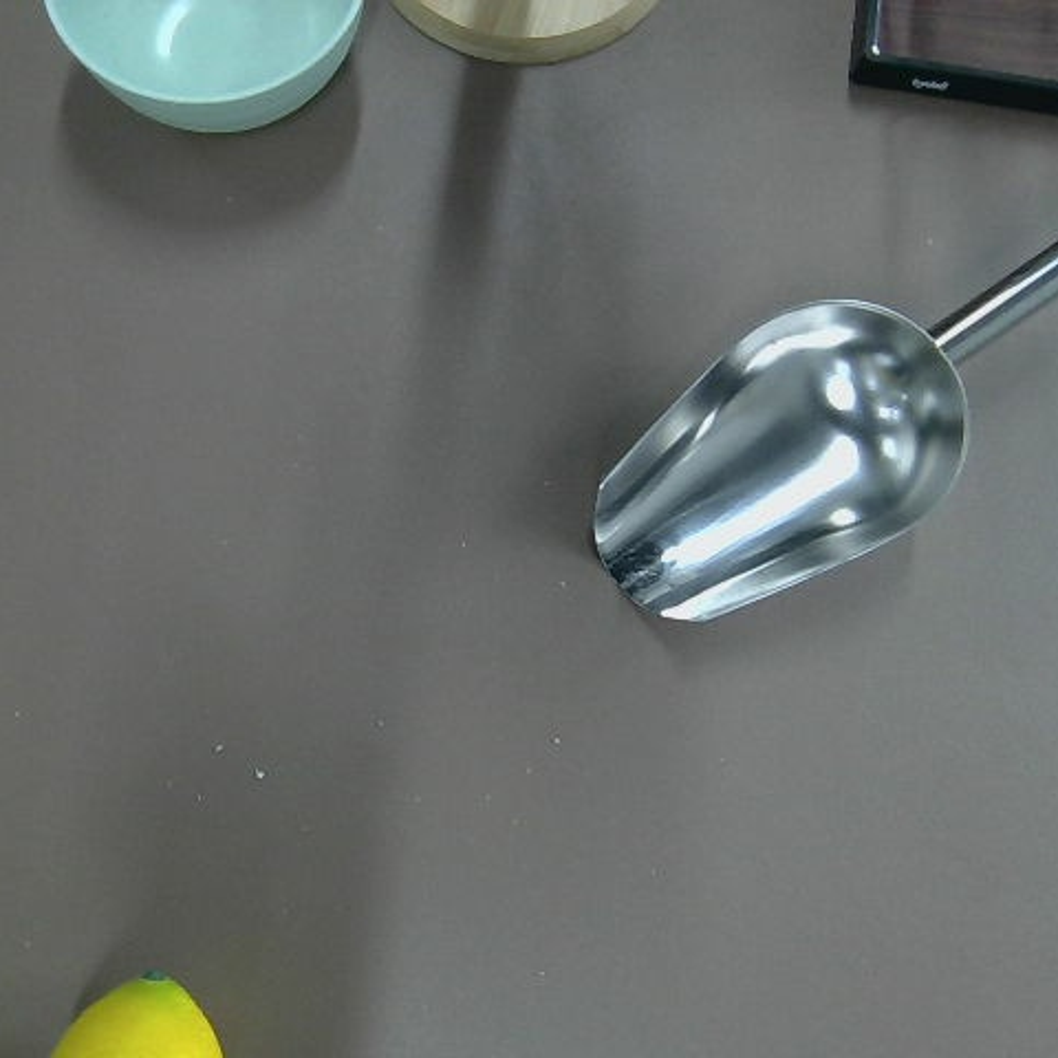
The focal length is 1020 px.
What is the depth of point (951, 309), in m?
0.441
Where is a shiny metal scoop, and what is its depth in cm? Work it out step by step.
Location: (792, 472)
Edges: (827, 301), (930, 508)
Size in pixels = sqrt((930 - 827)^2 + (508 - 301)^2) = 231 px
Physical size: about 8.9 cm
Distance = focal length * physical size / size in pixels = 1020 * 8.9 / 231 = 39.3 cm
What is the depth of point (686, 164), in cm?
45.6
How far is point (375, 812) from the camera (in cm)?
40.0
